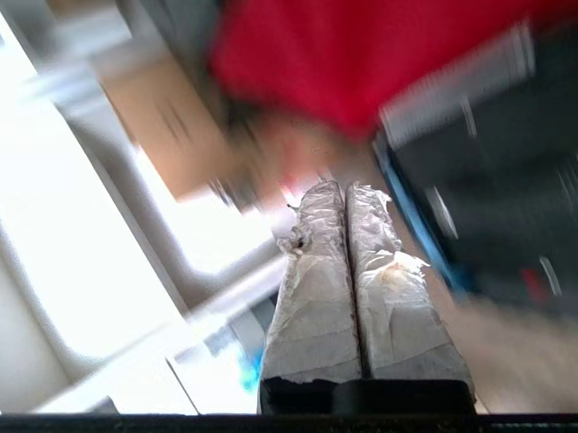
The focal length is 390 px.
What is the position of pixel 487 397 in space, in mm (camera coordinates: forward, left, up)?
(753, -399, -364)

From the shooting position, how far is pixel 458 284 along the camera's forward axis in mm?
419

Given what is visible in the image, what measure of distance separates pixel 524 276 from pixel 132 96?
57.4 centimetres

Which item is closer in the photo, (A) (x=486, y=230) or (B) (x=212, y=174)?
(A) (x=486, y=230)

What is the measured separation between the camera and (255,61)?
36.7 cm

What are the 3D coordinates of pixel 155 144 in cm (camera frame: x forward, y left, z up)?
(59.3, 20.0, 10.7)

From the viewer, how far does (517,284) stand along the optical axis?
0.34 metres

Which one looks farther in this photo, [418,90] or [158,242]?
[158,242]

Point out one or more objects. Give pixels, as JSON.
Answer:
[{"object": "case", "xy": [524, 198]}]

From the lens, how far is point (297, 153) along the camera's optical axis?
61.6 cm

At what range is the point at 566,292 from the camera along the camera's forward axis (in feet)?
0.97

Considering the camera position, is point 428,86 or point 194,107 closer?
point 428,86

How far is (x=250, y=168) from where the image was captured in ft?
1.96

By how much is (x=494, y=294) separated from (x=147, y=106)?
0.54m

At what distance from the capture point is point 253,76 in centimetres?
39.0

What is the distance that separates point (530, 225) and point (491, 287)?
10.0 centimetres

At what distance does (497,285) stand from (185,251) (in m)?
0.96

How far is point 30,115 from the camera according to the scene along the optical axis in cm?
90.4
